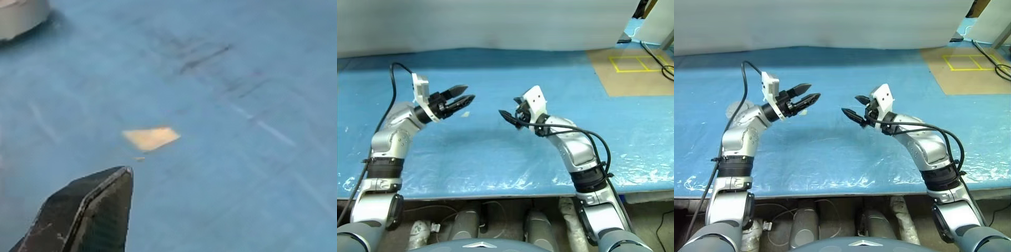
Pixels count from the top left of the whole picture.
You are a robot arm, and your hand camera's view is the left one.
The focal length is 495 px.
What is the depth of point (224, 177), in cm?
27.6
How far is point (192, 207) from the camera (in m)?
0.257
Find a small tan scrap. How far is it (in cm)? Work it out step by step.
Location: (151, 139)
Endpoints: (128, 142), (179, 136)
Apparent span = sqrt((179 - 128)^2 + (142 - 136)^2) = 51 px
Actual span: about 3.1 cm
Distance = focal length * actual span / apparent span = 495 * 3.1 / 51 = 30.1 cm
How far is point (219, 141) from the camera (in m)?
0.300
